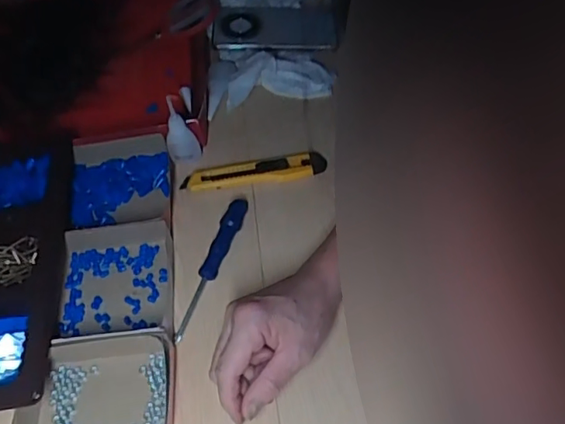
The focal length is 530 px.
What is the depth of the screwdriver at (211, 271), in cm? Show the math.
Opposite edges: (245, 199), (174, 341)
True size across the line of sight: about 15.6 cm
Size in the image = sqrt((245 - 174)^2 + (341 - 199)^2) = 159 px
Distance from the camera = focal length * true size / size in the image = 530 * 15.6 / 159 = 52.0 cm
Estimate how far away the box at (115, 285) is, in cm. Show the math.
Opposite edges: (115, 225), (115, 332)
True size across the line of sight: about 10.3 cm
Size in the image = 332 - 225 = 107 px
Distance from the camera = focal length * true size / size in the image = 530 * 10.3 / 107 = 51.0 cm
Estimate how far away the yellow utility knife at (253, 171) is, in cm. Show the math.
Opposite edges: (180, 185), (327, 160)
True size across the line of sight: about 16.7 cm
Size in the image = sqrt((327 - 180)^2 + (185 - 160)^2) = 149 px
Distance from the camera = focal length * true size / size in the image = 530 * 16.7 / 149 = 59.4 cm
